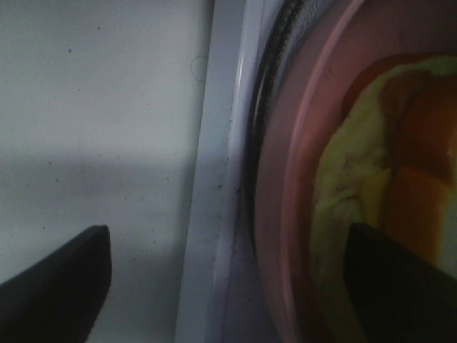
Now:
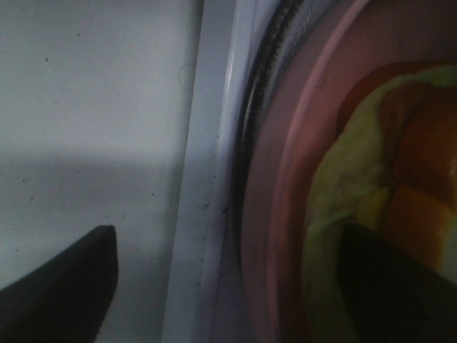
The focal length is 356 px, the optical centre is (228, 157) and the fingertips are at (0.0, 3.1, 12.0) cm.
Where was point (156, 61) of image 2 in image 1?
[170, 54]
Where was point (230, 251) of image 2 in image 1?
[243, 228]
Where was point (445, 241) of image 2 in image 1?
[443, 216]
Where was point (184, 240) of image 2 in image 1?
[199, 218]
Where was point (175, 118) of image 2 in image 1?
[188, 108]
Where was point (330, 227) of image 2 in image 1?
[336, 205]
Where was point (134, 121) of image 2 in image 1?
[150, 110]
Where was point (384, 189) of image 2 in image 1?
[387, 169]
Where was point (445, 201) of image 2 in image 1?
[444, 178]
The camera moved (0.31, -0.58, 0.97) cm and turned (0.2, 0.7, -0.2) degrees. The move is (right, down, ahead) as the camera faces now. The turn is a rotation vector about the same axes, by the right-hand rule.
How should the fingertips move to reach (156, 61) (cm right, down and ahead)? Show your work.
Match in image 1: (170, 54)
Lens distortion: small
Without the rotation = (170, 54) rotated by (-0.2, -0.7, 0.2) degrees = (166, 55)
Disparity in x = 166 - 156 = 10 px
Pixels from centre = 166 - 228 = -62 px
Depth = (focal length · move right - pixels from centre · move ahead) / disparity = (356 · 0.31 - (-62) · 0.97) / 10 = (110.36 - (-60.14)) / 10 = 170.5 / 10 = 17.1 cm
Right of the camera = (x - centre x) · depth / focal length = (156 - 228) · 17.1 / 356 = -3.5 cm
Down from the camera = (y - centre y) · depth / focal length = (61 - 157) · 17.1 / 356 = -4.6 cm
Offset = (right, down, depth) - fingertips = (-3.5, -4.6, 17.1) - (0.0, 3.1, 12.0) = (-3.5, -7.7, 5.1) cm
Would closing now pinch that exact spot? no
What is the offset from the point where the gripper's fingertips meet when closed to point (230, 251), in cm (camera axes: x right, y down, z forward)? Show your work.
Match in image 1: (243, 228)
Lens distortion: small
Without the rotation = (243, 228) rotated by (-0.2, -0.7, 0.2) degrees = (238, 229)
Disparity in y = 229 - 251 = -22 px
Pixels from centre = 229 - 157 = 72 px
Depth = (focal length · move down - pixels from centre · move ahead) / disparity = (356 · (-0.58) - 72 · 0.97) / (-22) = (-206.48 - 69.84) / (-22) = -276.32 / (-22) = 12.6 cm
Right of the camera = (x - centre x) · depth / focal length = (230 - 228) · 12.6 / 356 = 0.1 cm
Down from the camera = (y - centre y) · depth / focal length = (251 - 157) · 12.6 / 356 = 3.3 cm
Offset = (right, down, depth) - fingertips = (0.1, 3.3, 12.6) - (0.0, 3.1, 12.0) = (0.1, 0.2, 0.6) cm
Would closing now pinch that exact spot? yes
